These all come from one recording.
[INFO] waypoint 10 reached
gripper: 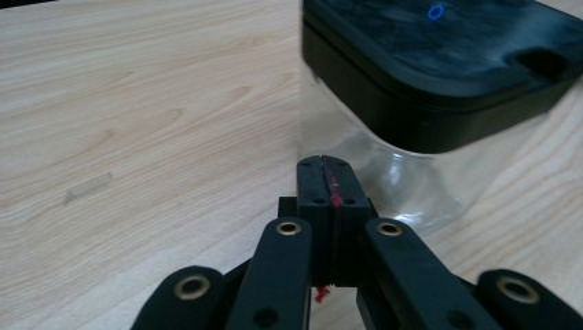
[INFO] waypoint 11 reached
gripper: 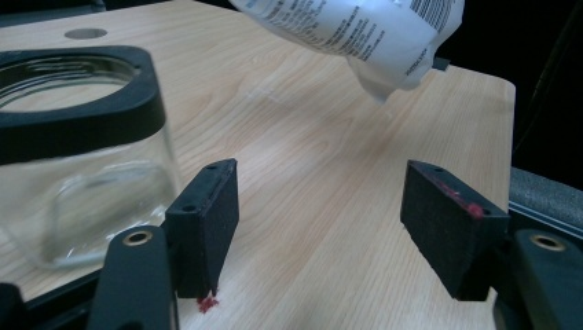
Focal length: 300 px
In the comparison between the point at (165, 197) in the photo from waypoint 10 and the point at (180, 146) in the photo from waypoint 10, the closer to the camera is the point at (165, 197) in the photo from waypoint 10.
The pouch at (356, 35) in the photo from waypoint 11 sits 175 mm from the camera.
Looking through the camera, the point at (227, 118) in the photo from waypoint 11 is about 261 mm away.
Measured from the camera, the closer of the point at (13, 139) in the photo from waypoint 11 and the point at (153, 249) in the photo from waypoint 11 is the point at (153, 249) in the photo from waypoint 11.
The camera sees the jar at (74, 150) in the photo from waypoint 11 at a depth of 106 mm.
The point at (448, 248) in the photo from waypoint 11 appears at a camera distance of 76 mm.
